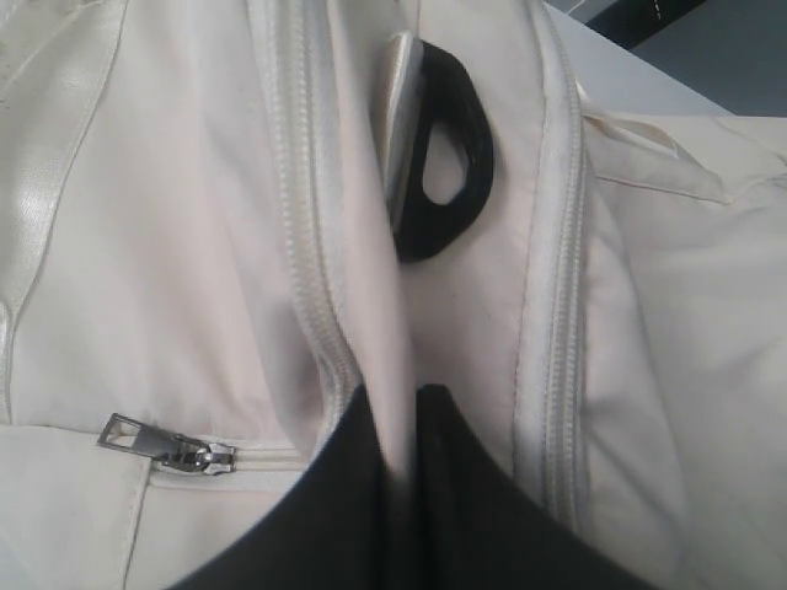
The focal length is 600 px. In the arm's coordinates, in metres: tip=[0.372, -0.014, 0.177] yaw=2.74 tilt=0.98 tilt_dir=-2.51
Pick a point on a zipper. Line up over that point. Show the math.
Zipper: at (174, 451)
Where the gripper would land: (201, 474)
Gap right in the image ~ -0.008 m
Gap up in the image ~ 0.006 m
Image right, in the arm's axes = (cos(yaw), sin(yaw)) = (cos(2.74), sin(2.74)) = (-0.920, 0.391)
Image up, in the arm's axes = (-sin(yaw), cos(yaw)) = (-0.391, -0.920)
Move = gap right * image right + gap up * image up = -0.008 * (-0.920, 0.391) + 0.006 * (-0.391, -0.920) = (0.005, -0.009) m
Target = tip + move = (0.372, -0.014) + (0.005, -0.009) = (0.377, -0.023) m
Length of the move = sqrt(0.005**2 + (-0.009)**2) = 0.010 m
Lined up to begin with (within 0.02 m)? 0.010 < 0.02, so yes
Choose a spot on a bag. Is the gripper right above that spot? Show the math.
Bag: at (201, 277)
Where the gripper would land: (201, 474)
Gap right in the image ~ -0.006 m
Gap up in the image ~ 0.069 m
Image right, in the arm's axes = (cos(yaw), sin(yaw)) = (cos(2.74), sin(2.74)) = (-0.920, 0.391)
Image up, in the arm's axes = (-sin(yaw), cos(yaw)) = (-0.391, -0.920)
Move = gap right * image right + gap up * image up = -0.006 * (-0.920, 0.391) + 0.069 * (-0.391, -0.920) = (-0.021, -0.066) m
Target = tip + move = (0.372, -0.014) + (-0.021, -0.066) = (0.351, -0.080) m
Length of the move = sqrt((-0.021)**2 + (-0.066)**2) = 0.069 m
Lined up (within 0.02 m)? 0.069 >= 0.02, so no
